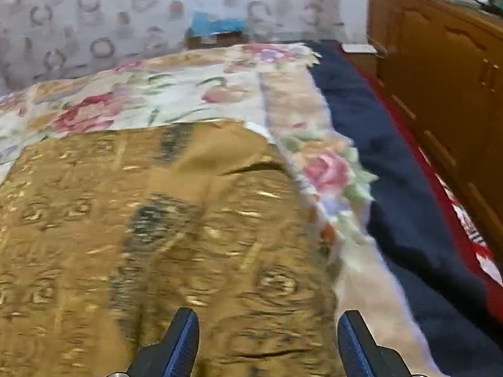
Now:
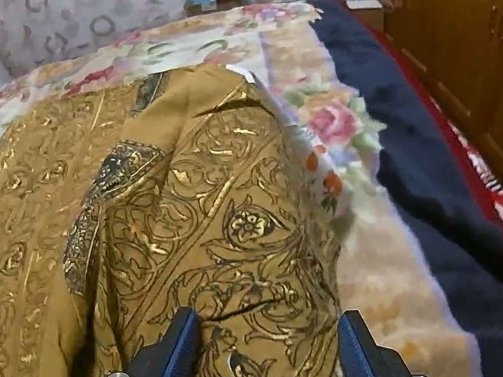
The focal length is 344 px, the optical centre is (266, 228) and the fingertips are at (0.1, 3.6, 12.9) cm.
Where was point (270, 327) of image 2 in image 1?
[302, 372]
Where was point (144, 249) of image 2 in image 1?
[184, 301]
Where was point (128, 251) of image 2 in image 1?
[170, 301]
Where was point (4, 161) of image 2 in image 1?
[20, 188]
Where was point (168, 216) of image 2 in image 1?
[204, 270]
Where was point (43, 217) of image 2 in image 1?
[72, 255]
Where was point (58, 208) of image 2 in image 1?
[88, 249]
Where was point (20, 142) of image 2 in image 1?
[37, 171]
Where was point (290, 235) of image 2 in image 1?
[314, 295]
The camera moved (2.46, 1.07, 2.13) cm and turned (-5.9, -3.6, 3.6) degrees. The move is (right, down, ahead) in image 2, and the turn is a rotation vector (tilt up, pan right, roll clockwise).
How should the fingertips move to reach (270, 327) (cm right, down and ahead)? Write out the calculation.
In image 1: (302, 372)
Lens distortion: small
With the camera's turn undone = (302, 372) rotated by (5.9, 3.6, -3.6) degrees = (330, 330)
Shift in x = 330 − 270 = 60 px
Pixels from centre = 330 − 266 = 64 px
Depth = (focal length × move right − pixels from centre × move ahead) / shift = (344 × 2.46 − 64 × 2.13) / 60 = (846.24 − 136.32) / 60 = 709.92 / 60 = 11.8 cm
Right of the camera = (x − centre x) × depth / focal length = (270 − 266) × 11.8 / 344 = 0.1 cm
Down from the camera = (y − centre y) × depth / focal length = (327 − 228) × 11.8 / 344 = 3.4 cm
Offset = (right, down, depth) − fingertips = (0.1, 3.4, 11.8) − (0.1, 3.6, 12.9) = (0.0, -0.2, -1.1) cm
Is that point where the fingertips would close? yes
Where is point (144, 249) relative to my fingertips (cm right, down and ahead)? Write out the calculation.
In image 1: (184, 301)
Lens distortion: small
With the camera's turn undone = (184, 301) rotated by (5.9, 3.6, -3.6) degrees = (211, 268)
Shift in x = 211 − 144 = 67 px
Pixels from centre = 211 − 266 = -55 px
Depth = (focal length × move right − pixels from centre × move ahead) / shift = (344 × 2.46 − (-55) × 2.13) / 67 = (846.24 − (-117.15)) / 67 = 963.39 / 67 = 14.4 cm
Right of the camera ≈ -5.3 cm
Down from the camera ≈ 0.9 cm
Offset = (right, down, depth) − fingertips = (-5.3, 0.9, 14.4) − (0.1, 3.6, 12.9) = (-5.4, -2.7, 1.5) cm
Is that point where the fingertips would close? no
